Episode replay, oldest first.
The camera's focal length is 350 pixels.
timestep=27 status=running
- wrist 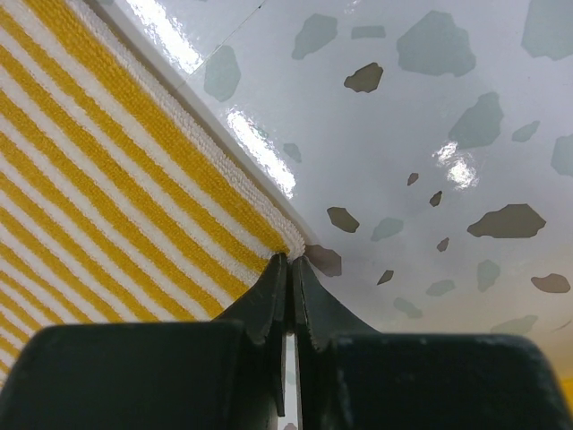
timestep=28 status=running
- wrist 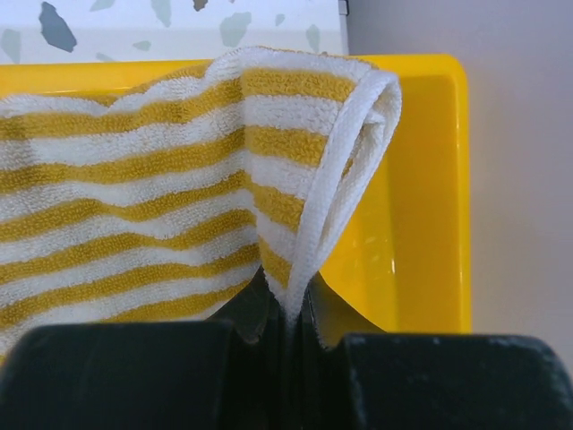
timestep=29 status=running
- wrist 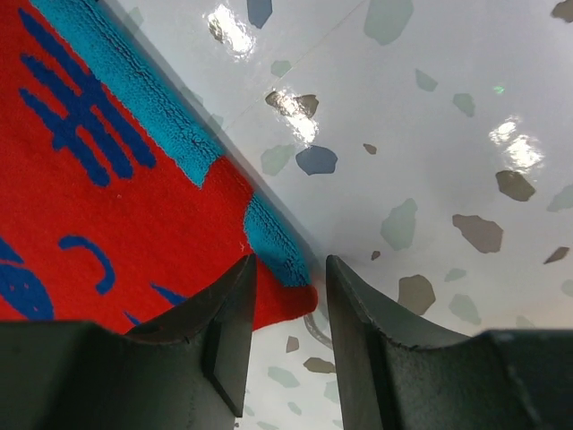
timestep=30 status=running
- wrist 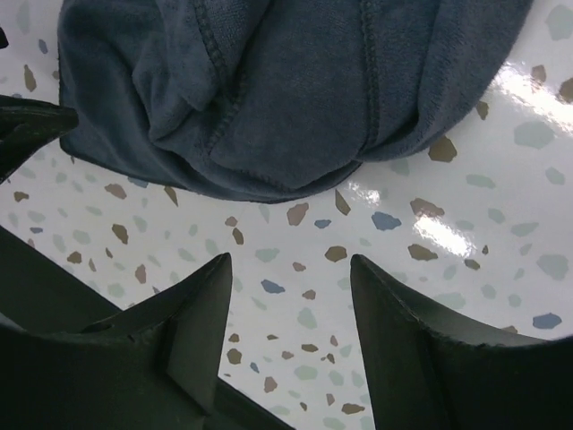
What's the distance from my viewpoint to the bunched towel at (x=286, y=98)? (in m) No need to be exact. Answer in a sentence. The bunched towel at (x=286, y=98) has a depth from the camera of 0.17 m.
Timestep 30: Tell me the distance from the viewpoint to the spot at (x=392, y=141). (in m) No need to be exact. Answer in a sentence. The camera sees the spot at (x=392, y=141) at a depth of 0.18 m.
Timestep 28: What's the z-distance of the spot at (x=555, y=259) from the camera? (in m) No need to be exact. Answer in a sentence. The image puts the spot at (x=555, y=259) at a depth of 0.19 m.
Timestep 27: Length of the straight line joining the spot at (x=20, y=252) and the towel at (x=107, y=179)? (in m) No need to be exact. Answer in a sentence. The real-world distance between the spot at (x=20, y=252) and the towel at (x=107, y=179) is approximately 0.07 m.
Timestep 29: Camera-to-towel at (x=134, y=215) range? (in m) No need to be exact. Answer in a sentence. The distance between the lens and the towel at (x=134, y=215) is 0.17 m.
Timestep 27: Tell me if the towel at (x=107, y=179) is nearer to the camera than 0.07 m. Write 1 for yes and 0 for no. 0
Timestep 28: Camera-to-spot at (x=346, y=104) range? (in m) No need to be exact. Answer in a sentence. The distance between the lens and the spot at (x=346, y=104) is 0.09 m.
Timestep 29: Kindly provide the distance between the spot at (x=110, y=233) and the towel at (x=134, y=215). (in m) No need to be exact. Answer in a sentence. The estimated distance from the towel at (x=134, y=215) to the spot at (x=110, y=233) is 0.02 m.
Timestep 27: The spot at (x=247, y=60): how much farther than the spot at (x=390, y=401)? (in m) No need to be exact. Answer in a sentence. The depth of the spot at (x=247, y=60) exceeds that of the spot at (x=390, y=401) by 0.09 m.
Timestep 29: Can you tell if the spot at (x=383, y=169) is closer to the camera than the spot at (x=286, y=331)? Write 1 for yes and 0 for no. 1
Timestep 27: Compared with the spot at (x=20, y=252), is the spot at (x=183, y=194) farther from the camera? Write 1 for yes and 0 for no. 0
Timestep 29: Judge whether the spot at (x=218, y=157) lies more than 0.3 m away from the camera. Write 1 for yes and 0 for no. 0
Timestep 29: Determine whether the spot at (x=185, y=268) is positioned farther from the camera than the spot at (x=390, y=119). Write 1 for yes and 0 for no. 1
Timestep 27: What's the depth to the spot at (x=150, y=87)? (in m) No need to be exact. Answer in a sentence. Measured from the camera, the spot at (x=150, y=87) is 0.13 m away.
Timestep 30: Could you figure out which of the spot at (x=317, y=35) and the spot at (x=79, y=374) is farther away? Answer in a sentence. Of the spot at (x=317, y=35) and the spot at (x=79, y=374), the more distant from the viewpoint is the spot at (x=317, y=35).
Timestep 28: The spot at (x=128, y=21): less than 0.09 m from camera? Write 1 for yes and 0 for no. 0
